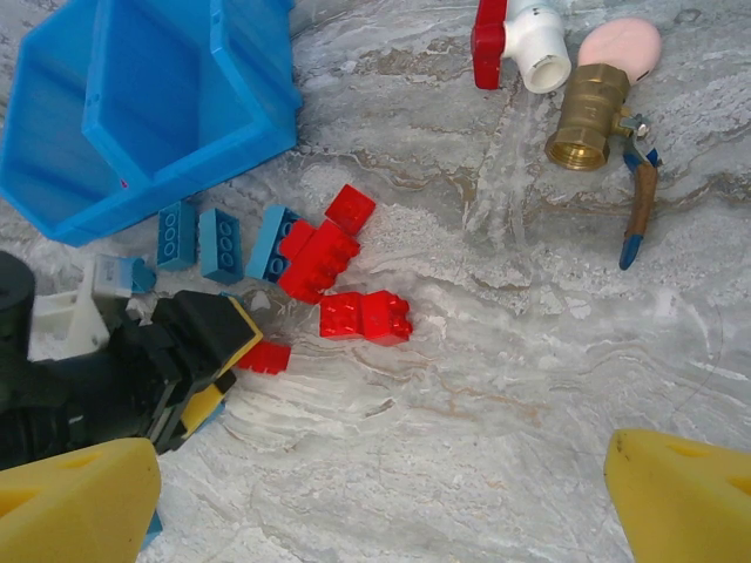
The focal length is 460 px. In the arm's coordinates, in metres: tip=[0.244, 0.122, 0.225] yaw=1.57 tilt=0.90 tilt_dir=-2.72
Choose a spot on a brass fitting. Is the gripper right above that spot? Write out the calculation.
Brass fitting: at (593, 110)
Where the gripper would land: (549, 448)
Error right in the image ≈ 0.059 m
Error up in the image ≈ 0.192 m
Image right, in the arm's axes = (cos(yaw), sin(yaw)) = (cos(1.57), sin(1.57)) = (0.001, 1.000)
Image up, in the arm's axes = (-sin(yaw), cos(yaw)) = (-1.000, 0.001)
Move = error right × image right + error up × image up = 0.059 × (0.001, 1.000) + 0.192 × (-1.000, 0.001) = (-0.192, 0.059) m
Goal = tip + move = (0.244, 0.122) + (-0.192, 0.059) = (0.052, 0.181) m
Distance to move = √((-0.192)² + 0.059²) = 0.201 m
Lined up (within 0.02 m)? 0.201 ≥ 0.02, so no
